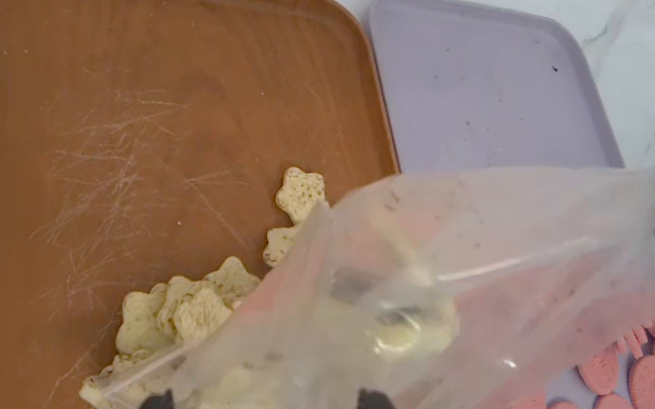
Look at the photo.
larger camera distance the ziploc bag at pixel (468, 283) or the surface at (498, 31) ... The surface at (498, 31)
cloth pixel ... Not in frame
true distance the brown tray at pixel (155, 81) to the surface at (10, 52) ... 2.7 inches
